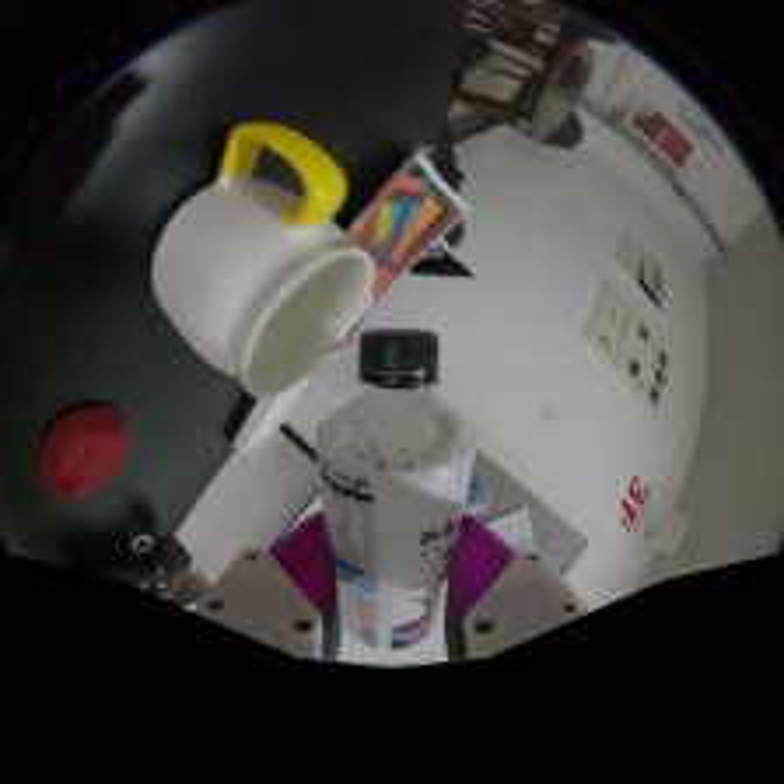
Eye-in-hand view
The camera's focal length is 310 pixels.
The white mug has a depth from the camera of 4 inches.
